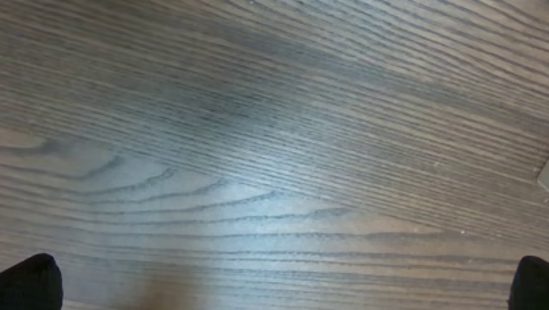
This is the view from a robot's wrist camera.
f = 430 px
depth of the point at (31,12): 0.21 metres
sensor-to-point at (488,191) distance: 0.27 metres
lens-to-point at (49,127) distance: 0.24 metres
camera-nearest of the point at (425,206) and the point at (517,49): the point at (517,49)
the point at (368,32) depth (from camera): 0.22 metres
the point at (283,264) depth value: 0.29 metres
